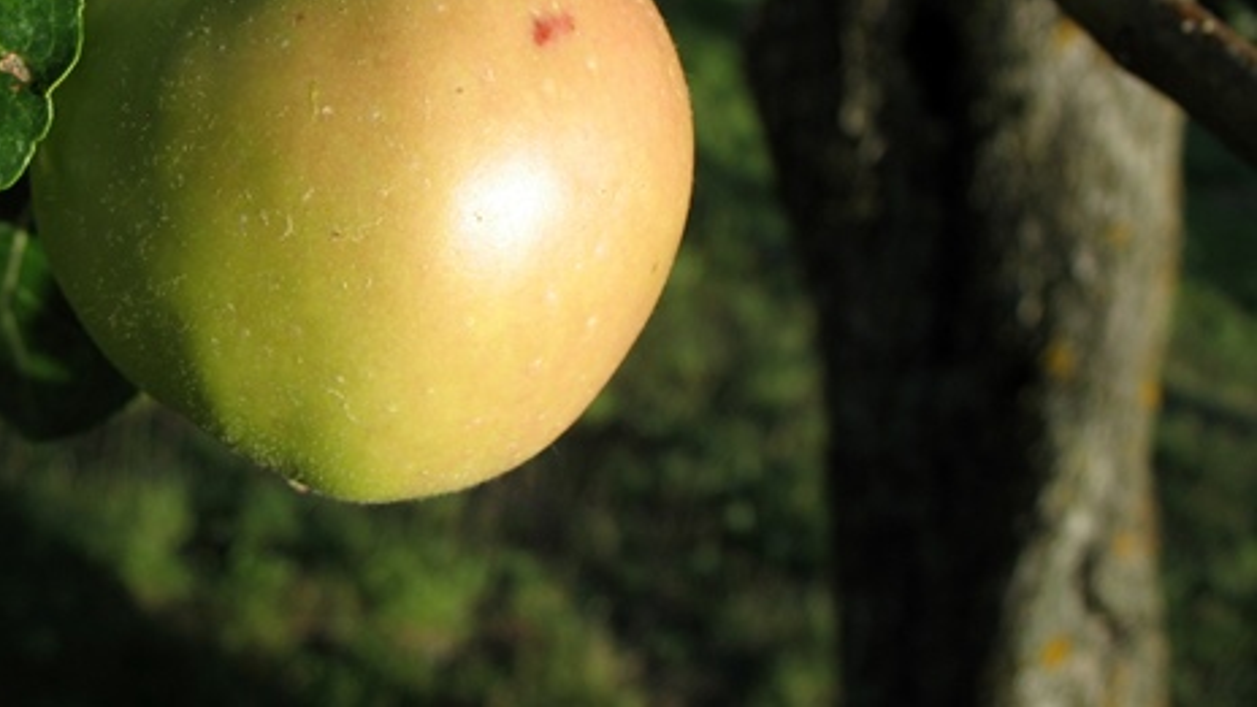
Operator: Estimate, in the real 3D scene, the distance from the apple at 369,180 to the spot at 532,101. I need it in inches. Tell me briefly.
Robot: approx 0.8 inches
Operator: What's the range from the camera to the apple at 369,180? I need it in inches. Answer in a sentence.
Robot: The depth is 11.5 inches.
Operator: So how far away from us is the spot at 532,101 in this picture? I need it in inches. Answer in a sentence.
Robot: I'd say 11.8 inches.
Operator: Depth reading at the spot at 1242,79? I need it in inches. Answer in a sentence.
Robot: I'd estimate 13.3 inches.
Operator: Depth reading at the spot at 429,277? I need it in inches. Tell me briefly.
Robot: Close to 11.6 inches.
